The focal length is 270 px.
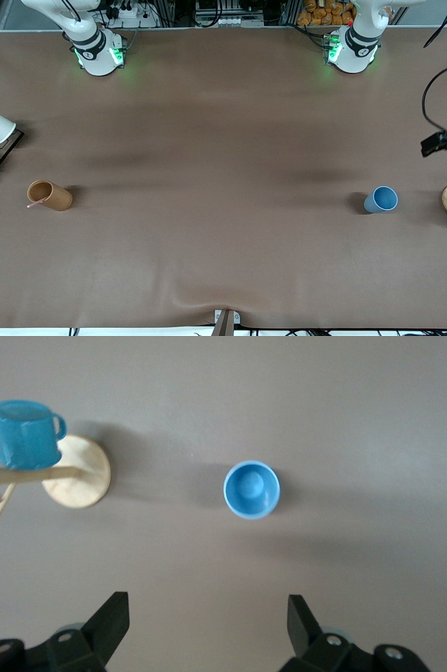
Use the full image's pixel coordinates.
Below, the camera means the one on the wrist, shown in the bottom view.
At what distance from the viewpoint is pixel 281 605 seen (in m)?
0.513

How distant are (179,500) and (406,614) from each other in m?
0.471

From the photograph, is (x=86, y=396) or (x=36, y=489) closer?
(x=86, y=396)

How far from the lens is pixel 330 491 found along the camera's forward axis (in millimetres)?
471

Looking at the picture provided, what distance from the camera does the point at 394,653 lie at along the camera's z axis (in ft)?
0.316

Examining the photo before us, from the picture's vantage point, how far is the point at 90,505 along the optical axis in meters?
0.502

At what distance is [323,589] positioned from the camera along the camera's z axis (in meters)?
0.503

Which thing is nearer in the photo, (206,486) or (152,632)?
(206,486)

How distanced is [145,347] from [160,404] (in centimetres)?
9.5

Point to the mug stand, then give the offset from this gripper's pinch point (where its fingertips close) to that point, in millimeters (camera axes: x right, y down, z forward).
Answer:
(85, 484), offset (-241, -102, 318)

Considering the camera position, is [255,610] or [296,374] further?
[255,610]

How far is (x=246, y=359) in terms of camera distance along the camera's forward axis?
44.2 cm

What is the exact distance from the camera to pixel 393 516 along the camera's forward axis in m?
0.471

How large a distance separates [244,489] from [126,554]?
0.839 feet

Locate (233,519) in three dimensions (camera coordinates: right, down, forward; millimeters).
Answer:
(13, 23, 490)

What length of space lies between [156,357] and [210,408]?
12.4 cm

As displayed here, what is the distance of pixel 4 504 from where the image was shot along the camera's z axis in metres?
0.353

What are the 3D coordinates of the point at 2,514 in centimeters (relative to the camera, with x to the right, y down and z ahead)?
(-43.0, 1.4, 51.7)
